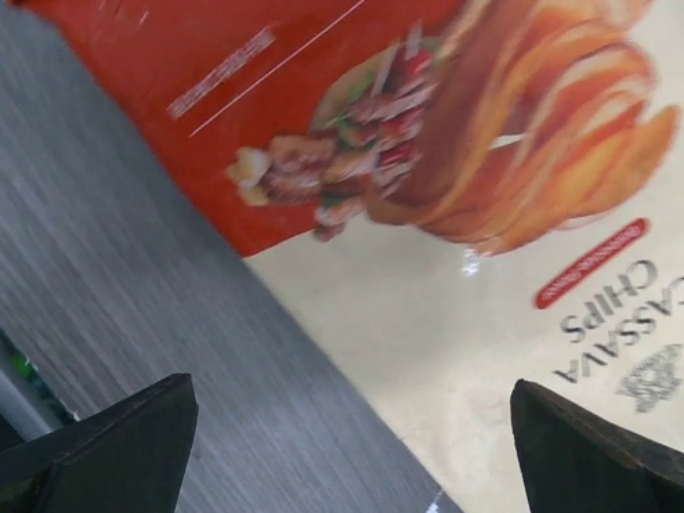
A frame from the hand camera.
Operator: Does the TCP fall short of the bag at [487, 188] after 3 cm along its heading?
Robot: yes
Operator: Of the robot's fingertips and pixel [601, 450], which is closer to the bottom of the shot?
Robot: pixel [601, 450]
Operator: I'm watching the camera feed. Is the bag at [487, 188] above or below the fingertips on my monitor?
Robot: above
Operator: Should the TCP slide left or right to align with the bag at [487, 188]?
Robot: right
